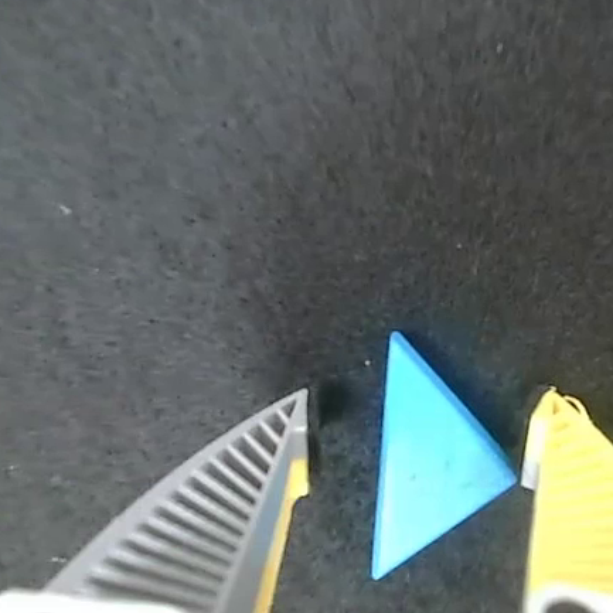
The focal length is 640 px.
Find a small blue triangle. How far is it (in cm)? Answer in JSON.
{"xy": [443, 467], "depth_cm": 11.1}
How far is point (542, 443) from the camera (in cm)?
10.6
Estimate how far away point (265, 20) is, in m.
0.090
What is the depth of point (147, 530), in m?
0.087
